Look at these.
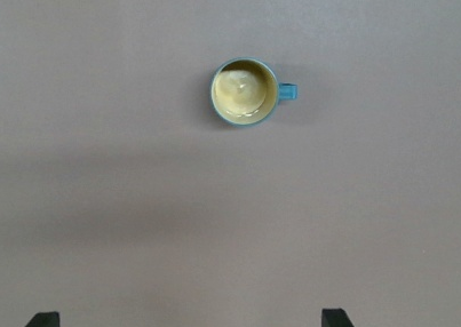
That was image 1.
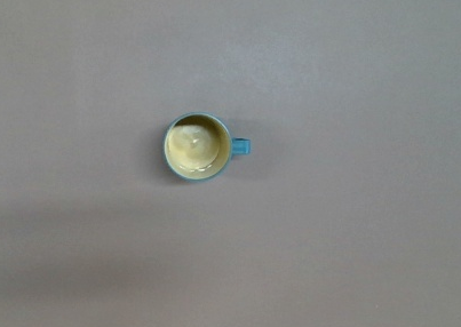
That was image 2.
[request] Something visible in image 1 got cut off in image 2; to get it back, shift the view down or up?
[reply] Down
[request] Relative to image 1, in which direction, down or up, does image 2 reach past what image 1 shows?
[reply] Up
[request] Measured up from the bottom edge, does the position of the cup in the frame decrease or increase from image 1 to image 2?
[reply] Decrease
